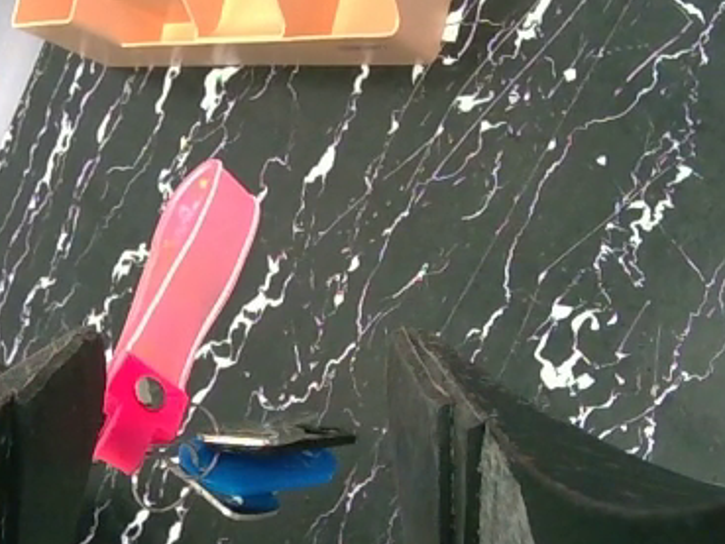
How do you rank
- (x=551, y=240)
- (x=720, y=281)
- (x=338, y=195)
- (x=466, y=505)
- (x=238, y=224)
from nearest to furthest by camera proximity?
(x=466, y=505)
(x=238, y=224)
(x=720, y=281)
(x=551, y=240)
(x=338, y=195)

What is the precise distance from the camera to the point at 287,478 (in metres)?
0.187

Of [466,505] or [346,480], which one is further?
[346,480]

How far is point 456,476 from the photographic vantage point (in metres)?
0.099

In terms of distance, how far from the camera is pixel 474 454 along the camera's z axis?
9.2 centimetres

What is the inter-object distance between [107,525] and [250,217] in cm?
41.5

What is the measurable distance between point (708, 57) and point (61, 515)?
340 mm

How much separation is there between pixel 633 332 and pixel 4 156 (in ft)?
1.959

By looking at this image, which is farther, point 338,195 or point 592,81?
point 338,195

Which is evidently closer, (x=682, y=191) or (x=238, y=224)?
(x=238, y=224)

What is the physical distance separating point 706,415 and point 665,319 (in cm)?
4.3

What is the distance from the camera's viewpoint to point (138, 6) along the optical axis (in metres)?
0.539

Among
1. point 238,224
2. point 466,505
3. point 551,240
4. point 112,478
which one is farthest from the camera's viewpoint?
point 112,478

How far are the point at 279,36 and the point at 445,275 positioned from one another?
0.574ft

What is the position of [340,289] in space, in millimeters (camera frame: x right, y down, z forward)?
(-13, 10, 452)

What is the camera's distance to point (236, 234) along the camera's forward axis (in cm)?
19.9

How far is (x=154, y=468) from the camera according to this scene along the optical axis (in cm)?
51.9

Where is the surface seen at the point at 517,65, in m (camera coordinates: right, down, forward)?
(0.080, -0.107, 0.409)

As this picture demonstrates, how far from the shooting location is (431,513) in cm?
11.4

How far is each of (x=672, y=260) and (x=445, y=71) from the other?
16.2cm

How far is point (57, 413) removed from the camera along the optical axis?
11.1 cm

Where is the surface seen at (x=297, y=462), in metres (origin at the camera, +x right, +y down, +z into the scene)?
(-0.016, 0.047, 0.190)

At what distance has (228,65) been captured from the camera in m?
0.536
